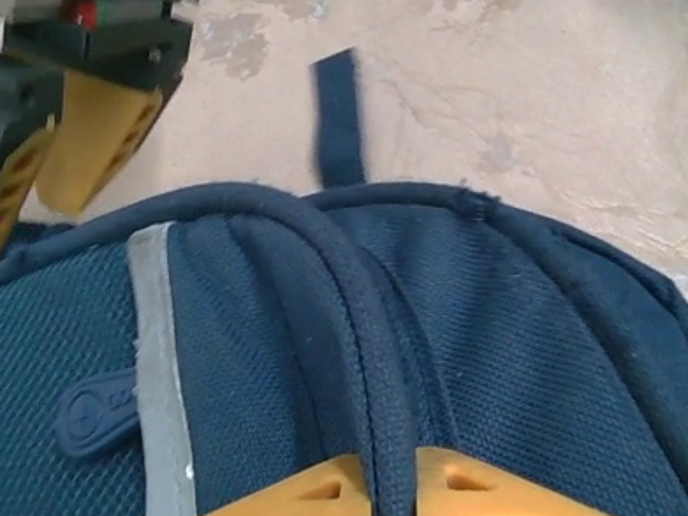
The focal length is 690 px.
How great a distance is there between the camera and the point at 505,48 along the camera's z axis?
33.8cm

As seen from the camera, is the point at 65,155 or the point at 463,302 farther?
the point at 65,155

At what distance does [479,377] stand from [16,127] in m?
0.136

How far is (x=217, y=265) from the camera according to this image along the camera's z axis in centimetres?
12.2

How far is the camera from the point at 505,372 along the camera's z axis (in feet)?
0.357

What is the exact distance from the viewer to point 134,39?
0.691 ft

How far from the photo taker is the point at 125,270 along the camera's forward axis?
129 millimetres

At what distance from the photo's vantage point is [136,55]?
0.230 m

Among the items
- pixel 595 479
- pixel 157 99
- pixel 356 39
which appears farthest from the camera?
pixel 356 39

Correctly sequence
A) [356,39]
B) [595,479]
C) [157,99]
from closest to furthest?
1. [595,479]
2. [157,99]
3. [356,39]

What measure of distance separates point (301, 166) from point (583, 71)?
14.2 cm

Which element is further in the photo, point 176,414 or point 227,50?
point 227,50

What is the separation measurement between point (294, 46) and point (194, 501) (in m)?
0.318

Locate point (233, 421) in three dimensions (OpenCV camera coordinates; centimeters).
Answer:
(-1.7, 2.5, 10.8)

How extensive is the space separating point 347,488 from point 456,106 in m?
0.270

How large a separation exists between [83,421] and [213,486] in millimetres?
27

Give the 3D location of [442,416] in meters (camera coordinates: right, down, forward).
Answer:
(0.015, 0.024, 0.103)

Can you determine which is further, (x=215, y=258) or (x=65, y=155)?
(x=65, y=155)

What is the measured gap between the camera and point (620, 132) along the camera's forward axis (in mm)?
292

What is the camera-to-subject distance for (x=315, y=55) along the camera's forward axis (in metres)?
0.373

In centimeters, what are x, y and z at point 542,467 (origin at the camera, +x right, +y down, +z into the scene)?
(2.9, 3.1, 10.0)

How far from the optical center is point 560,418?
0.338 feet

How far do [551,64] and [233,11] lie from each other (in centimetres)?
19.9
